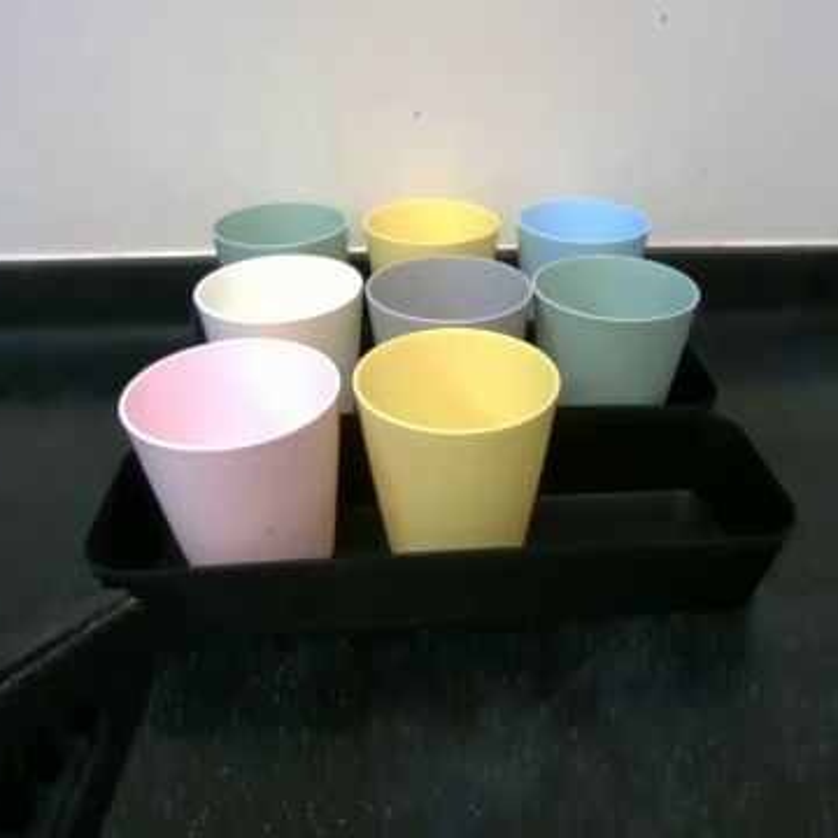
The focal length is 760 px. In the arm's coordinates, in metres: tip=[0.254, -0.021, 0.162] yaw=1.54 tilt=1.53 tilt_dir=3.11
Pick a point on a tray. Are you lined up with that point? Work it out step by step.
Tray: at (436, 580)
Going straight down, the gripper lands: below the picture
Gap right in the picture ≈ -0.019 m
Gap up in the picture ≈ 0.144 m
Picture right, in the arm's axes = (cos(yaw), sin(yaw)) = (cos(1.54), sin(1.54)) = (0.031, 1.000)
Picture up, in the arm's axes = (-sin(yaw), cos(yaw)) = (-1.000, 0.031)
Move = gap right · picture right + gap up · picture up = -0.019 · (0.031, 1.000) + 0.144 · (-1.000, 0.031) = (-0.145, -0.015) m
Target = tip + move = (0.254, -0.021) + (-0.145, -0.015) = (0.109, -0.036) m
Distance to move = √((-0.145)² + (-0.015)²) = 0.146 m
Lined up (within 0.02 m)? 0.146 ≥ 0.02, so no
